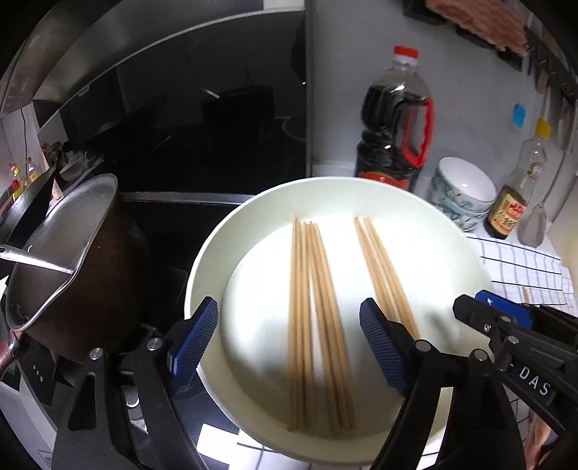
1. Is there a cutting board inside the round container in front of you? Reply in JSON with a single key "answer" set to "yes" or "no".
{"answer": "no"}
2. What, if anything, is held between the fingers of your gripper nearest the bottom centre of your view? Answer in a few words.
Nothing; the fingers are open.
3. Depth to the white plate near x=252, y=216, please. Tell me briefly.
Somewhere near 24.4 centimeters.
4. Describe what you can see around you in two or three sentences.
I'm in a kitchen, looking into a large round white basin with several wooden chopsticks lying in it. To the left is a black stove area with a dark pot, and behind the basin are a large bottle of dark liquid with a red cap and handle, some stacked bowls and a smaller bottle with a yellow cap. Black gripper parts show along the lower edge of the view, and utensils hang on the wall at the right.
